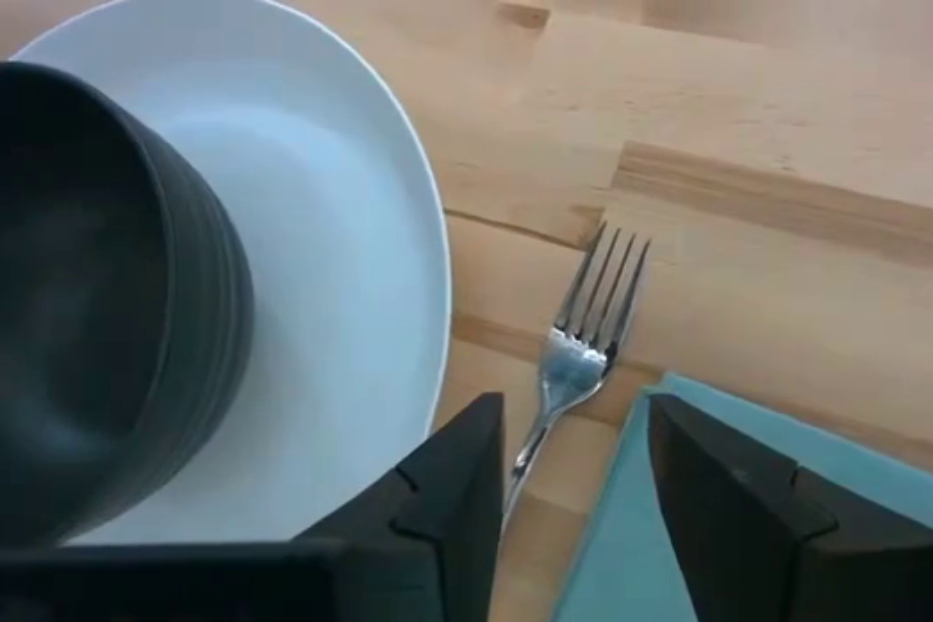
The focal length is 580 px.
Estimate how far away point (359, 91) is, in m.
0.22
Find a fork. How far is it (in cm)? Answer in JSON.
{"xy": [584, 339], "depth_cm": 20.3}
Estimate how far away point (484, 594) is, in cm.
8.6
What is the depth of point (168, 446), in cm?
16.7
